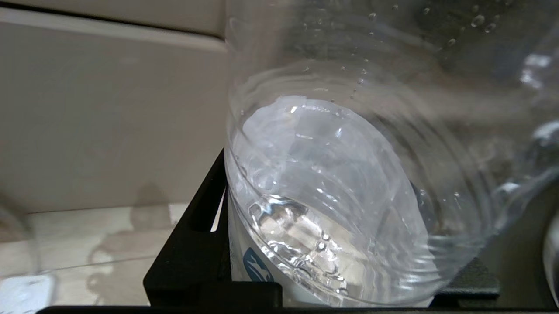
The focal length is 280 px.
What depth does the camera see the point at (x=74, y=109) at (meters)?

It's roughly 0.360 meters from the lens.

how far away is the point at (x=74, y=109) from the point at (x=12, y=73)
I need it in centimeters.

I'd say 7.2 centimeters.

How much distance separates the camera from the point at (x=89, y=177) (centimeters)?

About 52.6 centimeters.

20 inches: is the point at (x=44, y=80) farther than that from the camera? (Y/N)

N.

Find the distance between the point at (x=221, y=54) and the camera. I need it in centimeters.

Roughly 33.0 centimeters from the viewpoint.

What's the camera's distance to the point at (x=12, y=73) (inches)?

11.6 inches, roughly.

